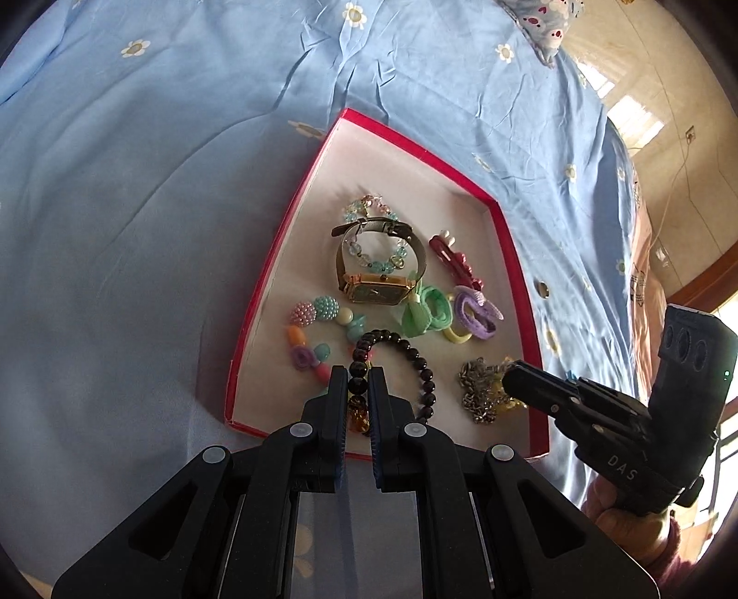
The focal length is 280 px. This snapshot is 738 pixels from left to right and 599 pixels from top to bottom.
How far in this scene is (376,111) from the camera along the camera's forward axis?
31.1 centimetres

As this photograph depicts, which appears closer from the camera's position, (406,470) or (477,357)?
(406,470)

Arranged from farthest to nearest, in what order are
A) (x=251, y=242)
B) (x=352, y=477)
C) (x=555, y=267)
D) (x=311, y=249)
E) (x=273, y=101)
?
1. (x=555, y=267)
2. (x=273, y=101)
3. (x=311, y=249)
4. (x=251, y=242)
5. (x=352, y=477)

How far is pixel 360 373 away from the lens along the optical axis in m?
0.13

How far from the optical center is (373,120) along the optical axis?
0.807ft

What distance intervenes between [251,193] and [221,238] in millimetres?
40

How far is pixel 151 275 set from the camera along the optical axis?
0.11 meters

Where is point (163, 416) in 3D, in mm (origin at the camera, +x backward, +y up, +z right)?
(-92, -48, -80)

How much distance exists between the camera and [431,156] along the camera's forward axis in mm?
271

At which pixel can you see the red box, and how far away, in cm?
(521, 294), 23.2 cm

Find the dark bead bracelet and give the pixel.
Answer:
(416, 364)

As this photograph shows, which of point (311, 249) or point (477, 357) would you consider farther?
point (477, 357)

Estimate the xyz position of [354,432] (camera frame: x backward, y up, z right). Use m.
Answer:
(-0.126, -0.062, -0.001)

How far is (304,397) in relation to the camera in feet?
0.41

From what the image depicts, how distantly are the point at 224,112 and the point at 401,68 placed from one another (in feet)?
1.03

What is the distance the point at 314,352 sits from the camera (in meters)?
0.14

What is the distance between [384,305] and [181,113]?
9.73 inches

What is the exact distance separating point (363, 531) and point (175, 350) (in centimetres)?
12.3

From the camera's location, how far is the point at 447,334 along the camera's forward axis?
0.19m
